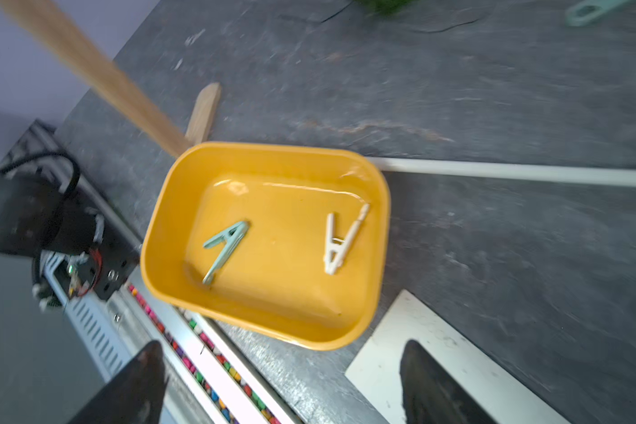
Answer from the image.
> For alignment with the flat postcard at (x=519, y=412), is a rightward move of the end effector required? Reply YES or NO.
YES
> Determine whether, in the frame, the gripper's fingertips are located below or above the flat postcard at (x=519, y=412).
In the frame, the gripper's fingertips are above the flat postcard at (x=519, y=412).
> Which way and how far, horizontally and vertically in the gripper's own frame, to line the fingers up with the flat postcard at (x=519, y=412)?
You'd move 18.4 centimetres to the right and 16.2 centimetres down.
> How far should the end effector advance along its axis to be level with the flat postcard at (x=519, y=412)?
About 7.6 centimetres along the axis.
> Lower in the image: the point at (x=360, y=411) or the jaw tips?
The point at (x=360, y=411) is lower in the image.
